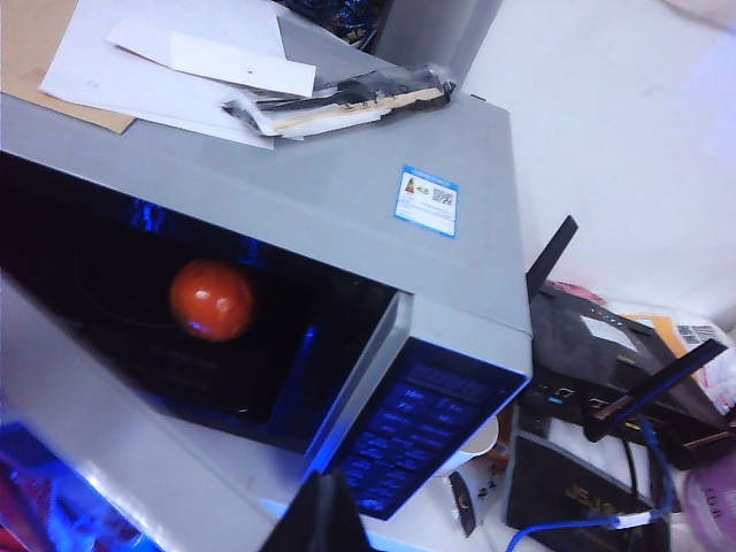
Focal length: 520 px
(1) Is pixel [419, 298] less than 490 millimetres away from where the picture was taken? (yes/no)
Solution: Yes
(2) please estimate depth for pixel [558, 495]
Answer in a sentence.
Solution: From the viewpoint of this photo, pixel [558, 495] is 506 millimetres away.
(3) Which has the lower depth value, pixel [464, 520] or pixel [405, 427]? Answer in a sentence.
Solution: In this photo, of pixel [464, 520] and pixel [405, 427], the one closer to the camera is pixel [405, 427].
(4) How far away does pixel [672, 153] sit from the point where this was shot? Answer in a sentence.
Solution: The z-distance from the camera to pixel [672, 153] is 645 millimetres.
(5) How far away from the viewer does pixel [55, 282] sit? Answer in a sentence.
Solution: The estimated depth of pixel [55, 282] from the camera is 472 millimetres.
